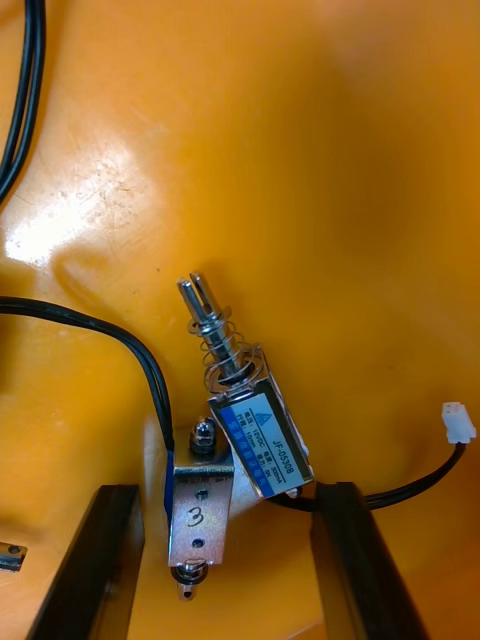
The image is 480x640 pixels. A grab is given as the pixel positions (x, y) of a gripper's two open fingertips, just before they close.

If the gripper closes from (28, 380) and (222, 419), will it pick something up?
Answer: No

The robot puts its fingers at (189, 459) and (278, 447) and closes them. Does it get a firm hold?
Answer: No

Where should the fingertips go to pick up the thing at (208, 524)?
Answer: [[118, 456], [346, 450]]

